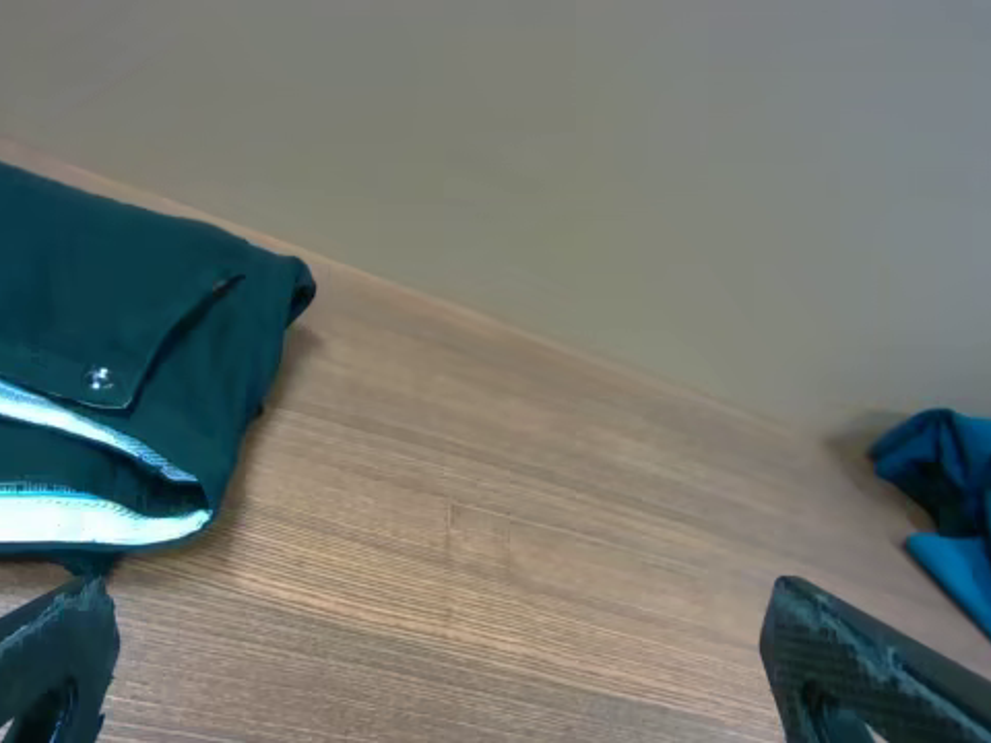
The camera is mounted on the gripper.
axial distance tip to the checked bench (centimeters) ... can't see any checked bench
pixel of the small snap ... 100,380
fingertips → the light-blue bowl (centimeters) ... can't see any light-blue bowl
